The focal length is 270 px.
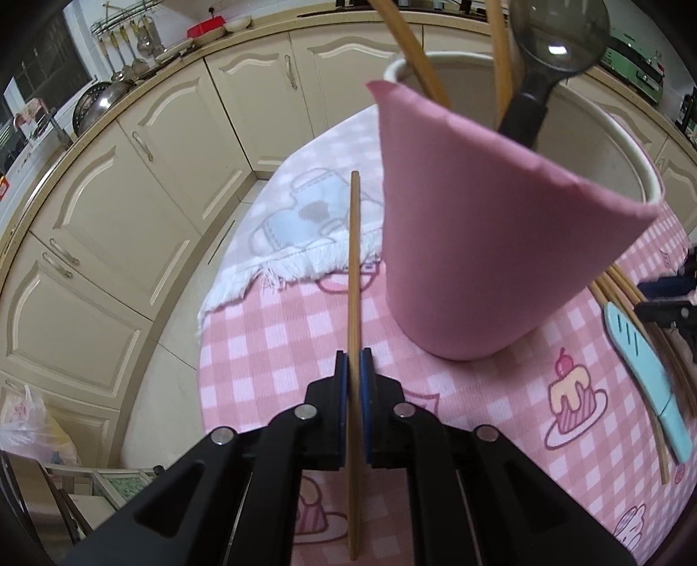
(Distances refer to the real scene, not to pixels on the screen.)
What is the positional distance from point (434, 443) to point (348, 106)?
3.100 feet

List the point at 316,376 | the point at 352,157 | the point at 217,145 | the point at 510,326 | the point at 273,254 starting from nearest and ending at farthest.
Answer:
the point at 510,326
the point at 316,376
the point at 273,254
the point at 352,157
the point at 217,145

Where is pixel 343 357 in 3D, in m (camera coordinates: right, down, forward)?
(-0.003, 0.029, 0.115)

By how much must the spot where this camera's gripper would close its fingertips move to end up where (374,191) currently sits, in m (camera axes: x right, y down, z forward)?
(0.016, -0.102, 0.043)

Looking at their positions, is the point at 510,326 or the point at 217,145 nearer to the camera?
the point at 510,326

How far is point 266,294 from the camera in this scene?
0.148 m

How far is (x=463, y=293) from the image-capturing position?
0.068 m

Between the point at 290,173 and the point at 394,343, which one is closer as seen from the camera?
the point at 394,343

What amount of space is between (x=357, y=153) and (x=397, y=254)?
149 mm

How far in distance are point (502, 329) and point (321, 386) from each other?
6.7 centimetres

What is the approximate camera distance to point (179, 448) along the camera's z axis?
28.04 inches

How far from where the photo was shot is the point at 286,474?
0.168ft

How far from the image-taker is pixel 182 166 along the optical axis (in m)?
0.797

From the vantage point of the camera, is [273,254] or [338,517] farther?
[273,254]

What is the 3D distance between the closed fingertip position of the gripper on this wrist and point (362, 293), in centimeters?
3.6

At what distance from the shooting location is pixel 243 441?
67mm

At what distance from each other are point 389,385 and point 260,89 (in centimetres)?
107.0

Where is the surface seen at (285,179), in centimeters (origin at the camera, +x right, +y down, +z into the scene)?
(-5.1, -8.7, 19.1)

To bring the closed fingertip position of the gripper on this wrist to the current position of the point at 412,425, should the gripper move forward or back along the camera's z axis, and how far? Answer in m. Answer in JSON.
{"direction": "back", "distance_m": 0.061}

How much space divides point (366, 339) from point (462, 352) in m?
0.047

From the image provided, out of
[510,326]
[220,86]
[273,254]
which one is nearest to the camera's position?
[510,326]

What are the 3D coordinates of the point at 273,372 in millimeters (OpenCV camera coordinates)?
(-39, 41, 128)

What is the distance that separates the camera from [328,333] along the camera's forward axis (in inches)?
5.29

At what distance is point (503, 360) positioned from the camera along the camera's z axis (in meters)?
0.117

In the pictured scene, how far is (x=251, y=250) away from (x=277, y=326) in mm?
57

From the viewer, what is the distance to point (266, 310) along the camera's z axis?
0.144 m

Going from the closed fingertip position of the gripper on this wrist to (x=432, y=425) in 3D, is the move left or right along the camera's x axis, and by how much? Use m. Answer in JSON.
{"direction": "right", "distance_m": 0.024}
